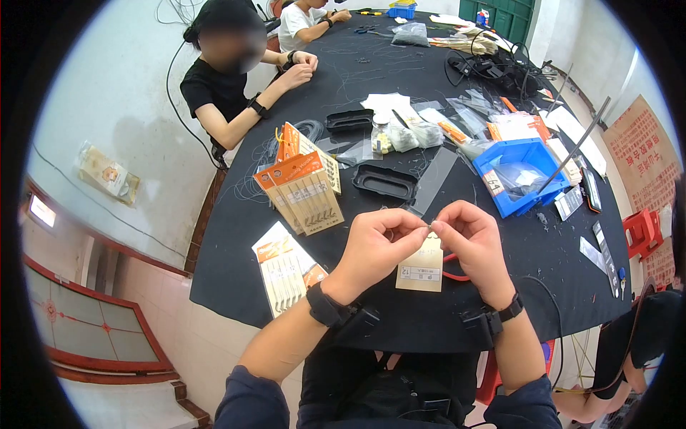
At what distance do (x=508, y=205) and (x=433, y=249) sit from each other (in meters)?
0.157

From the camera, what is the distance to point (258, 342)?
0.258 metres

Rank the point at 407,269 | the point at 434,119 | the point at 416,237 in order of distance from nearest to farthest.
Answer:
the point at 416,237
the point at 407,269
the point at 434,119

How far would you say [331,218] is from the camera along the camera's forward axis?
14.29 inches

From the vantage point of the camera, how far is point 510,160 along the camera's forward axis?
35.6 centimetres

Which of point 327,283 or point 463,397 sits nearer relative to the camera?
point 327,283

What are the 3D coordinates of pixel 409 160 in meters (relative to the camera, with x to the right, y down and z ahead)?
(0.105, -0.135, 0.411)

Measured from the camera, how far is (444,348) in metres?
0.279

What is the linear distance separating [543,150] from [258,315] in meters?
0.638

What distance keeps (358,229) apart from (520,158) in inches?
15.52

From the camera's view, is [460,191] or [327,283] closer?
[327,283]

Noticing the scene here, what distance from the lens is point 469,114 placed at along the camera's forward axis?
0.447m

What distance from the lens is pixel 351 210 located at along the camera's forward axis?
0.381m

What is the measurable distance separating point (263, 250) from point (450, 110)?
1.737ft

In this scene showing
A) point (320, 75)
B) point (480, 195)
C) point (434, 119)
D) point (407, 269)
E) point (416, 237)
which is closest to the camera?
point (416, 237)

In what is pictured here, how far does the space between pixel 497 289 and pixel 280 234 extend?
0.349 m

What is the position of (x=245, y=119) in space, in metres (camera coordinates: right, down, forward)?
(-0.291, -0.290, 0.477)

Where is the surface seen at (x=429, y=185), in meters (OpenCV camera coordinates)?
(0.135, -0.079, 0.385)

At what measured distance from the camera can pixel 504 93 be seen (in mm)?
484

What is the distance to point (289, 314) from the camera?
0.263 metres

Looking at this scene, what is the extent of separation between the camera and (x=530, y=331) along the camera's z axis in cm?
20.7

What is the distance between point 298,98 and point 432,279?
22.54 inches

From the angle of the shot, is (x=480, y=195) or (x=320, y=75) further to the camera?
(x=320, y=75)
